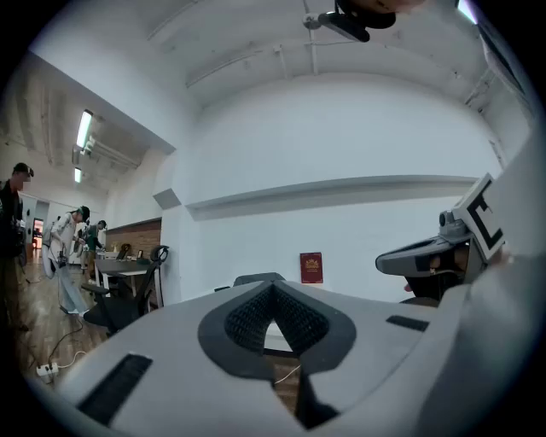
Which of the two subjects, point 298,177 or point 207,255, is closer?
point 298,177

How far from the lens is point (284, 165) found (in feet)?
3.27

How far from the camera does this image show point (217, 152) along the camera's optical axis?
1.25m

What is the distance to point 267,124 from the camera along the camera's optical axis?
1.15 metres

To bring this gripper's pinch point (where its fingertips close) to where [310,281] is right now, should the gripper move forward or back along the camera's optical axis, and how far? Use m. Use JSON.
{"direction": "forward", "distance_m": 0.783}

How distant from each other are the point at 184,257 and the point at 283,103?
6.472ft

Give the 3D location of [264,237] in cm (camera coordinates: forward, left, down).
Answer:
(109.7, 6.3, 16.9)

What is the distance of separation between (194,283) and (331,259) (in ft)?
4.50

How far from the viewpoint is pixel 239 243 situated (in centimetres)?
115.7

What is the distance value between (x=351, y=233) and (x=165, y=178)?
6.324ft

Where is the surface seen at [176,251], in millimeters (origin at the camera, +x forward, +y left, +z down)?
(1136, 996, 345)

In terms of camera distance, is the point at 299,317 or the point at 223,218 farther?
the point at 223,218

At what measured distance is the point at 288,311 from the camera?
8.0cm

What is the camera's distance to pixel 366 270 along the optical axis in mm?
817

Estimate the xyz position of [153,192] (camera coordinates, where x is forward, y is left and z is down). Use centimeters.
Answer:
(120.6, 141.1, -30.7)

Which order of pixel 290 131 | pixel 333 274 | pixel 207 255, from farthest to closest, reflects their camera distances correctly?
pixel 207 255, pixel 290 131, pixel 333 274

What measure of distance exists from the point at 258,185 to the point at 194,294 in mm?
1305

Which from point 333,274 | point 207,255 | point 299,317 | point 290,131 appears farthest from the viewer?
point 207,255

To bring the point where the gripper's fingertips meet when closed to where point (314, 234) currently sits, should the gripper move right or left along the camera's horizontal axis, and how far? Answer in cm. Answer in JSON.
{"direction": "right", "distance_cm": 32.5}

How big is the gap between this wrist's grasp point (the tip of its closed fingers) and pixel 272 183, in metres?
0.95

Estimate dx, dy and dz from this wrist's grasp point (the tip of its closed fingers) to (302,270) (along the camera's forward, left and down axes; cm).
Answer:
(81.5, -22.1, 34.9)

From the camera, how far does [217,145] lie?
1281 mm

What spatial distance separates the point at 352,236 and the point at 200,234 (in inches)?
58.16

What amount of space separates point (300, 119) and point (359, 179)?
0.79 metres

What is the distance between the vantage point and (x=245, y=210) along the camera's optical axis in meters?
1.20

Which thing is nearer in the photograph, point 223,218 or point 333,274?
point 333,274

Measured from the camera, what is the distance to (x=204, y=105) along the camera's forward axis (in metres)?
1.61
